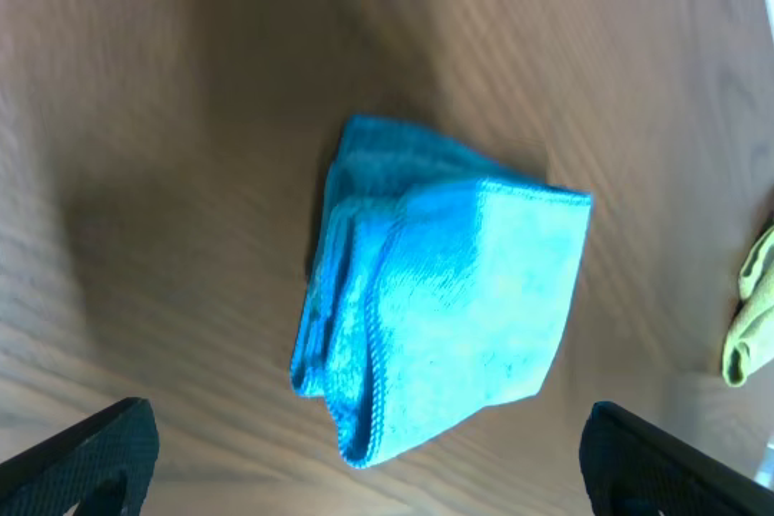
Check the distance from my fingertips to the cloth located at x=442, y=285.
10.6 centimetres.

